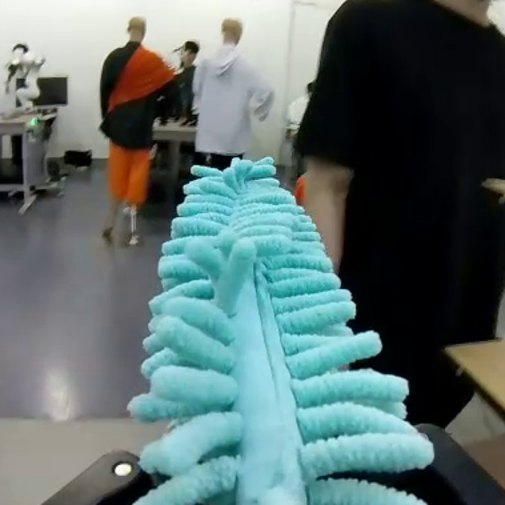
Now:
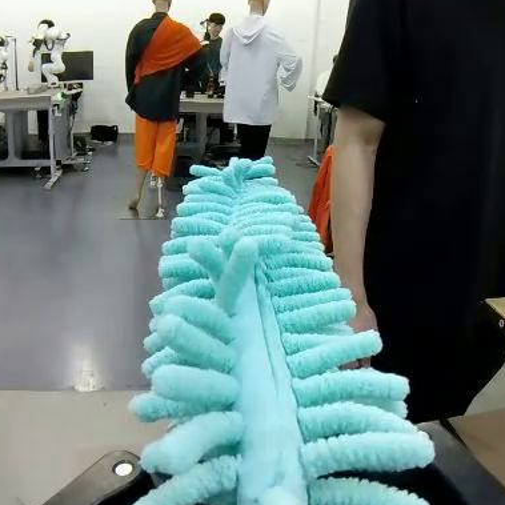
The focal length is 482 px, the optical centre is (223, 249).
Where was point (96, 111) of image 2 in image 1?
[70, 136]
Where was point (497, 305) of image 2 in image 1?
[457, 352]
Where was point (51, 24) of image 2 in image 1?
[26, 49]
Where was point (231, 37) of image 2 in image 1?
[204, 68]
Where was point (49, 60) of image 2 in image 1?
[24, 85]
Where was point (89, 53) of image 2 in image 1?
[64, 79]
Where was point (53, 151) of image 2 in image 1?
[27, 176]
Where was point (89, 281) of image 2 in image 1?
[64, 309]
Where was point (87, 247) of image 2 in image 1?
[61, 274]
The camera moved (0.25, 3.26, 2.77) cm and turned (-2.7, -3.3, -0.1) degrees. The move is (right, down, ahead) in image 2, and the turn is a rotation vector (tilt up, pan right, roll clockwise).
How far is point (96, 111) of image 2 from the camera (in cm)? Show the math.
Match in image 1: (70, 136)
Lens distortion: too large to triangulate
Depth ≈ 541.3 cm
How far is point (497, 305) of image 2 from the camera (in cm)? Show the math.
Match in image 1: (457, 352)
Lens distortion: too large to triangulate
Depth ≈ 41.5 cm
